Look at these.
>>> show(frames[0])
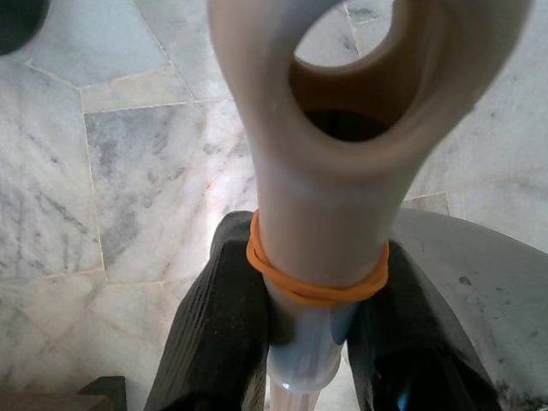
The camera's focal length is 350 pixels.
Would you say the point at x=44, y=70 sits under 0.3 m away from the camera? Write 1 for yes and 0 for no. 0
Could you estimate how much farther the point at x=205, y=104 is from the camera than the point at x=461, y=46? 0.60 m
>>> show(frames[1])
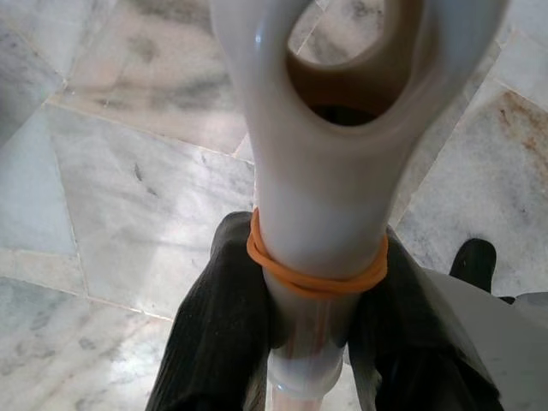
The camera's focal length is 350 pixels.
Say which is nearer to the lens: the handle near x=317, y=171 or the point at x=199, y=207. the handle near x=317, y=171
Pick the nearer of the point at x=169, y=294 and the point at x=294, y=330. the point at x=294, y=330
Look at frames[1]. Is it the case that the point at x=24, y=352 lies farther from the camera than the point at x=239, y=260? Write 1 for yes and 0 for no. 1
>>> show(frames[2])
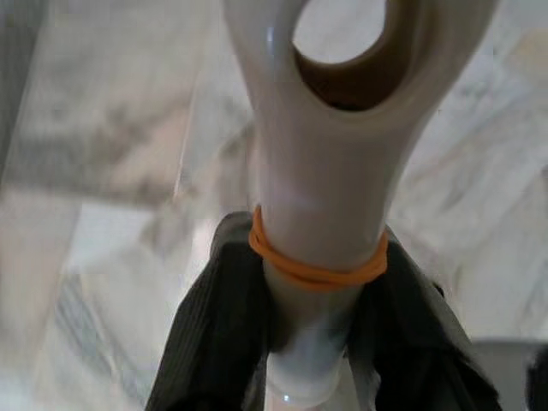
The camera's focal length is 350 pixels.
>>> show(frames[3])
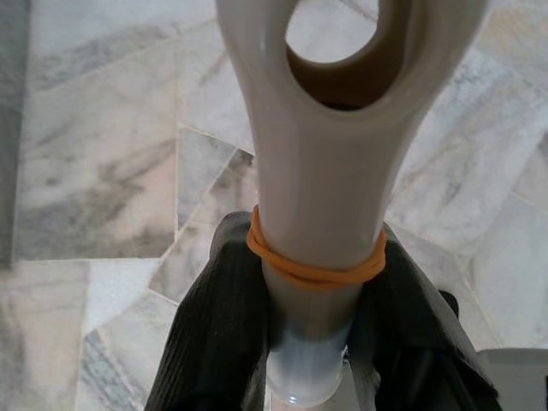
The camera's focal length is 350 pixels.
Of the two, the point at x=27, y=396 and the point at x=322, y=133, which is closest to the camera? the point at x=322, y=133
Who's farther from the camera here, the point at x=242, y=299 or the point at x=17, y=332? the point at x=17, y=332
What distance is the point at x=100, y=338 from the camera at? 0.66 m
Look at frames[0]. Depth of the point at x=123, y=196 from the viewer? 0.69 m
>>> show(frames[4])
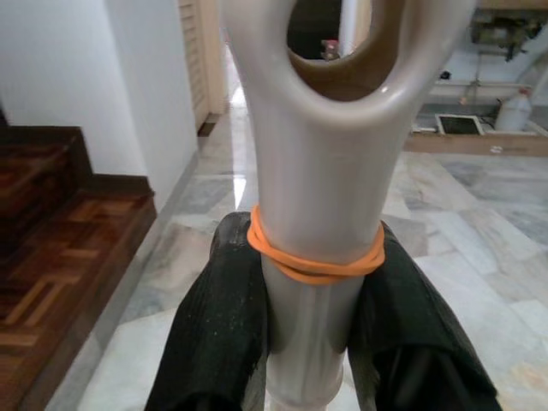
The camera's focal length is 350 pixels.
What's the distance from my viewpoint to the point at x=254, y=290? 0.06 m
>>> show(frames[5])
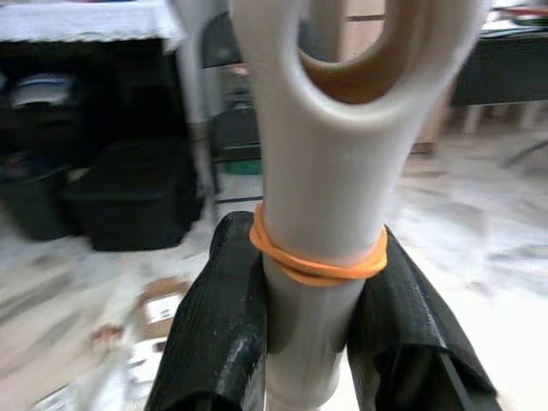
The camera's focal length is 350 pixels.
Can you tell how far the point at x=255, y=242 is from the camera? 0.06 m
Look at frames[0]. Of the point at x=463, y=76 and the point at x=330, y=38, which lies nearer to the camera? the point at x=463, y=76
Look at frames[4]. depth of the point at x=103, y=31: 0.92 m
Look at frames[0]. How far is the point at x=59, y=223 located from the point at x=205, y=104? 0.38 m
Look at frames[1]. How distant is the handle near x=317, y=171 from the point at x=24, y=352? 0.83 m
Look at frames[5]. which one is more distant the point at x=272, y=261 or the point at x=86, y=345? the point at x=86, y=345
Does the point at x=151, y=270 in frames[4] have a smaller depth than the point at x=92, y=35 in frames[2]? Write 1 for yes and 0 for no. 0
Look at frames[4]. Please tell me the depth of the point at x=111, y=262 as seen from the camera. 0.95 m
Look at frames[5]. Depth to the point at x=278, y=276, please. 0.06 m
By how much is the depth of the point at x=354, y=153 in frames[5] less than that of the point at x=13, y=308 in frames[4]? 0.75 m
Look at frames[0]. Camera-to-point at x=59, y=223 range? 0.70 m
